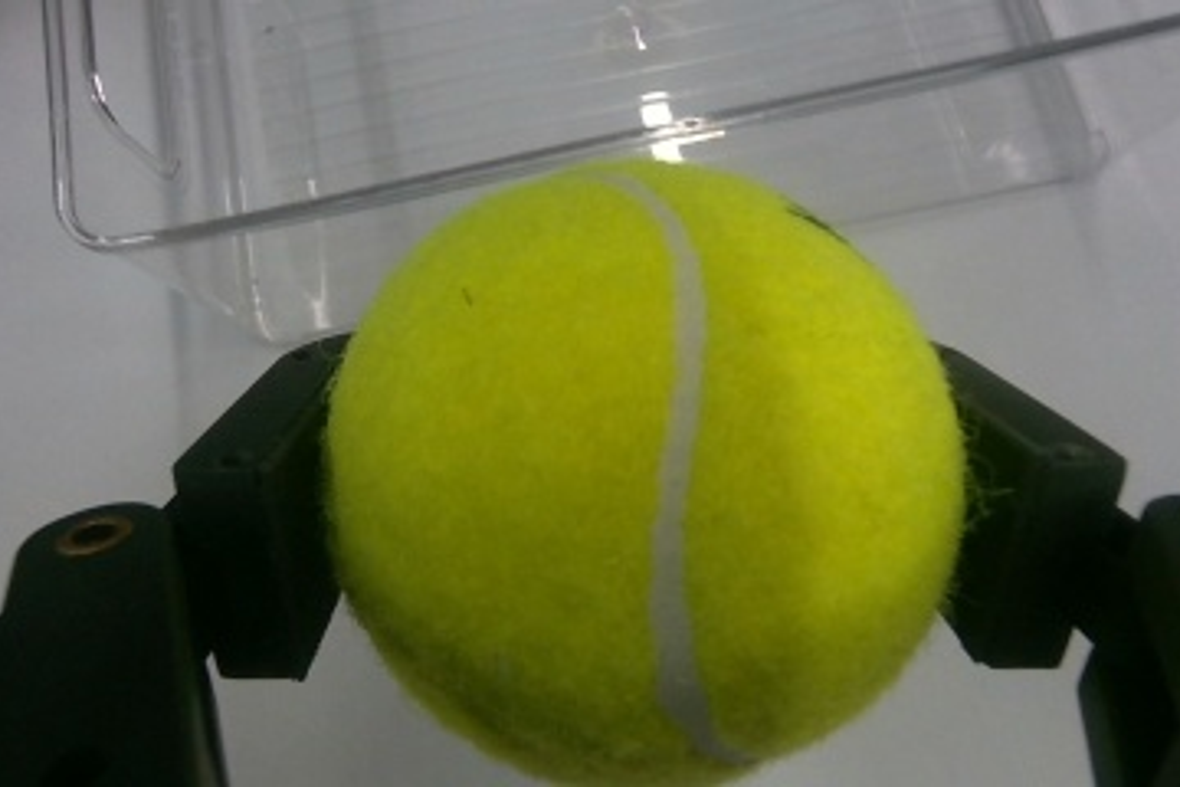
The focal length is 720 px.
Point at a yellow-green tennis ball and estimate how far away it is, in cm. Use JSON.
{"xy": [647, 460], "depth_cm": 6.0}
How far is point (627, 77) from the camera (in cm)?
22.3
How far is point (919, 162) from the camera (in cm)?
21.1
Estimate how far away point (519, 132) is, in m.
0.220
